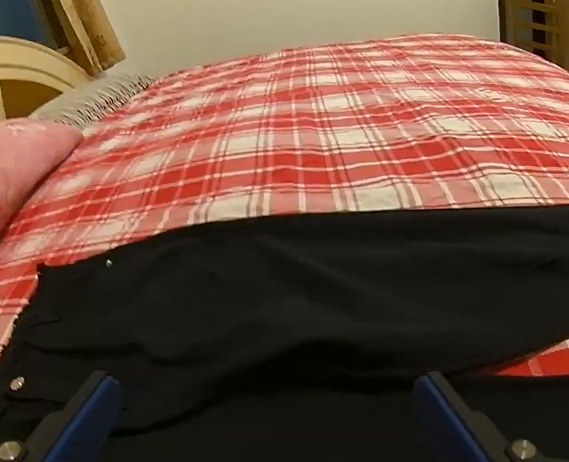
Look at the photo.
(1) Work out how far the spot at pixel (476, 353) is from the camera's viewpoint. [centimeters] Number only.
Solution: 18.6
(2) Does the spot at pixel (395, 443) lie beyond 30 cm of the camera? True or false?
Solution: false
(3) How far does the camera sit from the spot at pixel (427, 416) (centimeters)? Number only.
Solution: 9.3
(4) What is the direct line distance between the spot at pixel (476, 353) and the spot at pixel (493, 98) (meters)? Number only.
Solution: 0.540
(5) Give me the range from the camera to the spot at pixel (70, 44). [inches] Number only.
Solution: 54.2
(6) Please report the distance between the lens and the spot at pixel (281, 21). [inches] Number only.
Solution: 70.0
